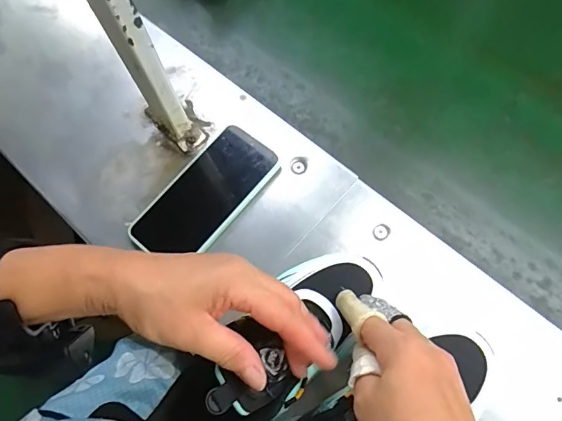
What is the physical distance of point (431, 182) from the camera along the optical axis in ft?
1.465

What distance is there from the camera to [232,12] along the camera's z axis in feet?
1.846

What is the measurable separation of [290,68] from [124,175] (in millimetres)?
233

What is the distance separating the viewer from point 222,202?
41.9 cm

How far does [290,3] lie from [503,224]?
0.377m

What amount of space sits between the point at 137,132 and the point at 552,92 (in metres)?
0.476

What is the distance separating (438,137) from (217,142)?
24.4cm

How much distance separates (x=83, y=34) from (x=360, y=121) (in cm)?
37.4

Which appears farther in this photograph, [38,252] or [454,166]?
[454,166]

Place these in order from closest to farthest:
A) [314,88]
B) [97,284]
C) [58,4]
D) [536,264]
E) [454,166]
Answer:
[97,284] < [536,264] < [454,166] < [314,88] < [58,4]

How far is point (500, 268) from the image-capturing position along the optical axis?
0.411m

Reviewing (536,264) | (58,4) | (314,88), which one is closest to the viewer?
(536,264)

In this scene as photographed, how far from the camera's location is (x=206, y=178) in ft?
1.430

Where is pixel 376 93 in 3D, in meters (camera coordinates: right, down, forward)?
(0.112, -0.137, 0.495)

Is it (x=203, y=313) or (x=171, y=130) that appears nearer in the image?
(x=203, y=313)

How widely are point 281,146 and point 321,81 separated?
4.29 inches

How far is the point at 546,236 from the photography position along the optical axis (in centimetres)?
42.0

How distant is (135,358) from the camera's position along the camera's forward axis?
0.431 m

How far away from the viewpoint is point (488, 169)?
1.472ft

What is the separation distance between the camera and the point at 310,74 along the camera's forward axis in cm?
50.5

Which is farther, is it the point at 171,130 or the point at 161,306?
the point at 171,130

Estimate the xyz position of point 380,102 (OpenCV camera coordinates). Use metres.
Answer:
(0.116, -0.126, 0.492)

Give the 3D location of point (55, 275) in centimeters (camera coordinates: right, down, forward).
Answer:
(-13.1, 3.8, 24.4)
